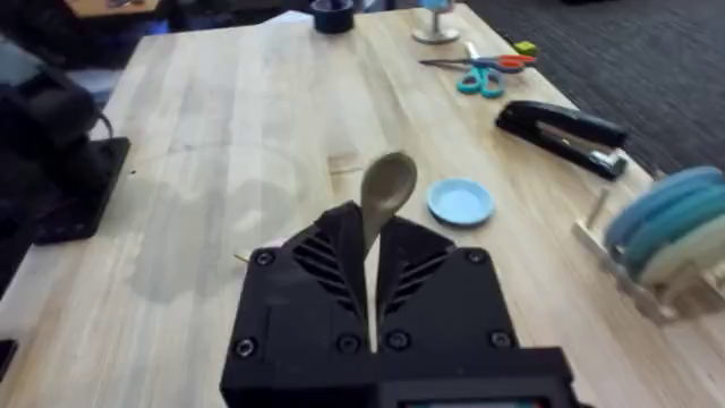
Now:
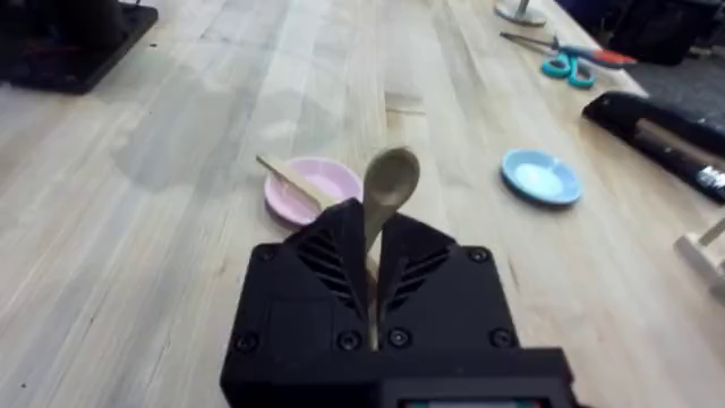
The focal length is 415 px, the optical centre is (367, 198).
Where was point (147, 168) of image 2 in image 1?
[156, 285]
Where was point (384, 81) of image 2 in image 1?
[325, 145]
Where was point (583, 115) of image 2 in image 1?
[495, 125]
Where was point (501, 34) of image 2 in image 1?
[419, 62]
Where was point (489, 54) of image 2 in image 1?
[412, 87]
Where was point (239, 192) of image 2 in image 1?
[228, 286]
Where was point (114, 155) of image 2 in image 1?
[129, 282]
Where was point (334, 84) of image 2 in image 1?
[284, 162]
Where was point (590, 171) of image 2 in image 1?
[503, 180]
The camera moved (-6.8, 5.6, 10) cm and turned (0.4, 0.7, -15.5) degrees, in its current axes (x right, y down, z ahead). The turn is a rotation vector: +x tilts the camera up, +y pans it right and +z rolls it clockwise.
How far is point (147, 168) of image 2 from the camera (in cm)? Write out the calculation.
Match in image 1: (156, 285)
Lens distortion: small
Without the rotation = (156, 285) rotated by (-0.4, -0.7, 15.5) degrees = (133, 228)
Shift in y = 228 - 168 = 60 px
Pixels from centre = 228 - 198 = 30 px
Depth = (focal length × move down - pixels from centre × move ahead) / shift = (415 × 5.6 - 30 × 10) / 60 = (2324 - 300) / 60 = 2024 / 60 = 33.7 cm
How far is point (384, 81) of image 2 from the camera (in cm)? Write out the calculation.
Match in image 1: (325, 145)
Lens distortion: small
Without the rotation = (325, 145) rotated by (-0.4, -0.7, 15.5) degrees = (335, 138)
Shift in y = 138 - 81 = 57 px
Pixels from centre = 138 - 198 = -60 px
Depth = (focal length × move down - pixels from centre × move ahead) / shift = (415 × 5.6 - (-60) × 10) / 57 = (2324 - (-600)) / 57 = 2924 / 57 = 51.3 cm
